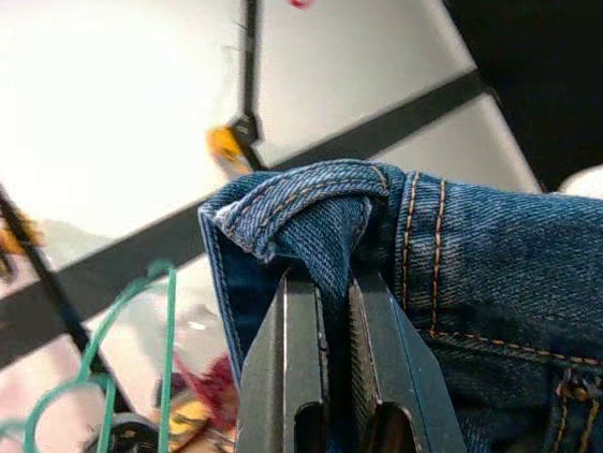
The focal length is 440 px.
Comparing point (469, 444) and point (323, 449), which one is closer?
point (323, 449)

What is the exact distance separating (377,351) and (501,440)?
5.7 cm

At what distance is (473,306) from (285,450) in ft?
0.201

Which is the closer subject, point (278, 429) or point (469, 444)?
point (278, 429)

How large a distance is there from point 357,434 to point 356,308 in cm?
2.2

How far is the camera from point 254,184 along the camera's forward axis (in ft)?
0.330

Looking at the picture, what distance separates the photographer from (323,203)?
0.094 metres

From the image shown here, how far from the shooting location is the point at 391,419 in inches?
2.64

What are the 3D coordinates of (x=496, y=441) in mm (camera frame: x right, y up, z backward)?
(46, -51, -106)

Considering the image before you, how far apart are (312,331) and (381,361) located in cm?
1.3

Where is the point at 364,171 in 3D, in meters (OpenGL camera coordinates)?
(0.015, 0.013, -0.102)

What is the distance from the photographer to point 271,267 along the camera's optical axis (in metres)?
0.099

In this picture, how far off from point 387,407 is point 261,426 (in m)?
0.019

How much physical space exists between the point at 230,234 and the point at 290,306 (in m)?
0.021

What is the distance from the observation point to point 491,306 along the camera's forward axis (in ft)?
0.338

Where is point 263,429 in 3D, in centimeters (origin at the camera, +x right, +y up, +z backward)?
(-0.5, -2.9, -6.3)

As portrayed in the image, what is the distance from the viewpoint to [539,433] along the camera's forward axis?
10.7 cm

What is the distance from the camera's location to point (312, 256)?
89 mm

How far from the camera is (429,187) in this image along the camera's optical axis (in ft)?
0.349

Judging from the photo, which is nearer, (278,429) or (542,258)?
(278,429)

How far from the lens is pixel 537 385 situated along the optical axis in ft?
0.340
